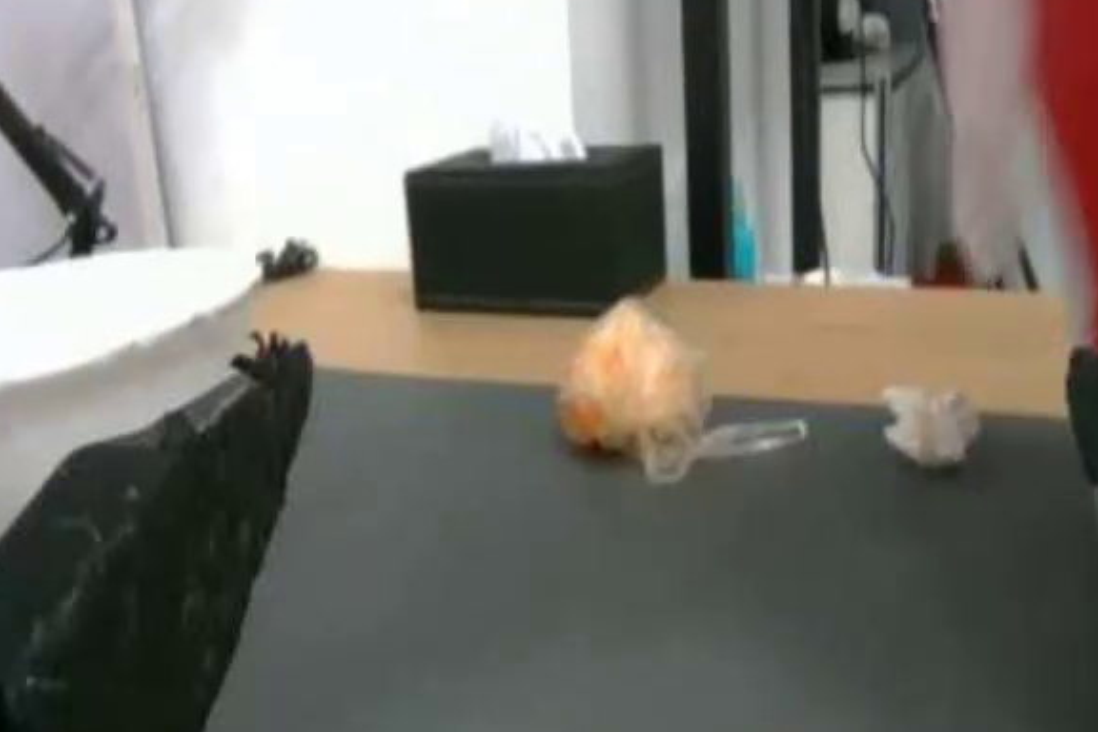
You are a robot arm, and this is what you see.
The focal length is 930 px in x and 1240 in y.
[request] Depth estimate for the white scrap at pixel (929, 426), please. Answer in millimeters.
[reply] 478 mm from the camera.
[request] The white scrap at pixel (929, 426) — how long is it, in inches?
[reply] I'd guess 2 in.
